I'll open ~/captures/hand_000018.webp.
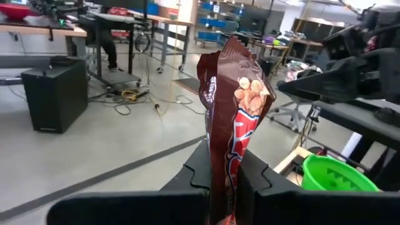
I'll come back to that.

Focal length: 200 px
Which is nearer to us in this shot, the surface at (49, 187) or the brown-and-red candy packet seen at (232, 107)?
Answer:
The brown-and-red candy packet seen at (232, 107)
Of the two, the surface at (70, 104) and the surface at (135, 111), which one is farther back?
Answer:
The surface at (135, 111)
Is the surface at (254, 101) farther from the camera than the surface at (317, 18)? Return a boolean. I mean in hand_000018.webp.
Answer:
False
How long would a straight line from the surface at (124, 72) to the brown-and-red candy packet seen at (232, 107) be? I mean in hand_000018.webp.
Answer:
3.43 m
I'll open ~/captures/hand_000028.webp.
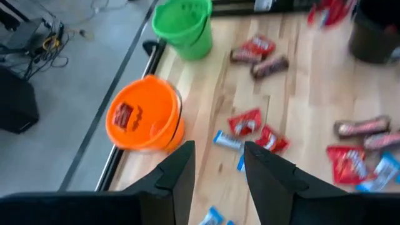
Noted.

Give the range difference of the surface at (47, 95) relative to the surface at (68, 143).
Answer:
0.37 m
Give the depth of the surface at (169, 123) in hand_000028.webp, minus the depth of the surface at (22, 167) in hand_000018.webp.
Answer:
-1.11 m
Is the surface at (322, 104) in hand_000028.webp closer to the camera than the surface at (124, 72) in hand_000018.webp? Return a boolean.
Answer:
True
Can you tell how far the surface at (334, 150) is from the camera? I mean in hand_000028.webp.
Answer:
0.40 m
